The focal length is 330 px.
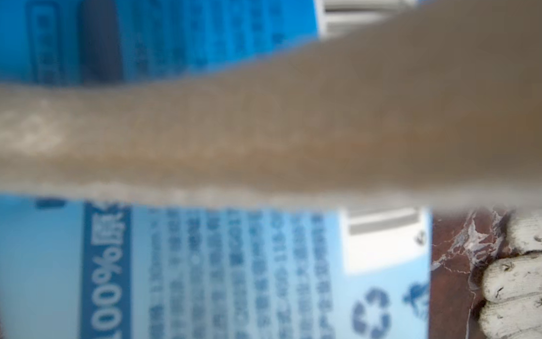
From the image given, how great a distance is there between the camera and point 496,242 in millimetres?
258

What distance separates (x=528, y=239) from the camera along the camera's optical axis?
25.3 cm

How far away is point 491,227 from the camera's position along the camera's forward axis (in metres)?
0.25

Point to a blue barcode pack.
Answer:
[203, 318]

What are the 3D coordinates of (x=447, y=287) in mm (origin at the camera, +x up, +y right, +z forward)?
(-80, 128, 261)

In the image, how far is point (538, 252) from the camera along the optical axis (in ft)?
0.88

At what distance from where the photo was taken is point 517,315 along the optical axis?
277 mm

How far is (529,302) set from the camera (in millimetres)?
276

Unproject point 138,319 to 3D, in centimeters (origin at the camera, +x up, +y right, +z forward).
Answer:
(-2.2, -2.1, 5.2)

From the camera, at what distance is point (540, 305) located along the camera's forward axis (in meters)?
0.28

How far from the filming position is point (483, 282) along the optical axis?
256mm
